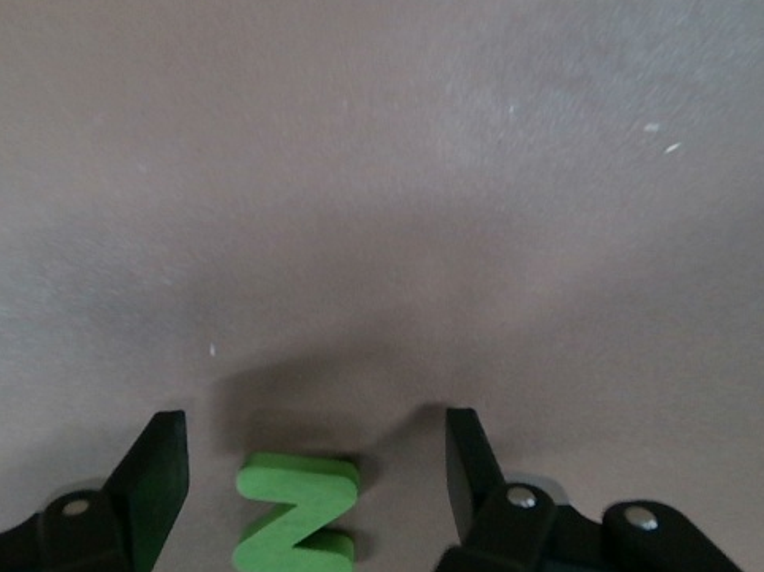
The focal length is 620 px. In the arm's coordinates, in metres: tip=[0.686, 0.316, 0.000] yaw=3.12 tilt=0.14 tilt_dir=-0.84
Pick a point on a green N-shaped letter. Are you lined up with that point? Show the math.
Green N-shaped letter: at (298, 536)
Where the gripper would land: (316, 430)
Error right in the picture ≈ -0.004 m
Error up in the picture ≈ -0.025 m
Picture right, in the arm's axes = (cos(yaw), sin(yaw)) = (cos(3.12), sin(3.12)) = (-1.000, 0.022)
Picture up, in the arm's axes = (-sin(yaw), cos(yaw)) = (-0.022, -1.000)
Move = error right × picture right + error up × picture up = -0.004 × (-1.000, 0.022) + (-0.025) × (-0.022, -1.000) = (0.005, 0.025) m
Target = tip + move = (0.686, 0.316) + (0.005, 0.025) = (0.691, 0.341) m
Length of the move = √(0.005² + 0.025²) = 0.025 m
Lined up (within 0.02 m)? 0.025 ≥ 0.02, so no
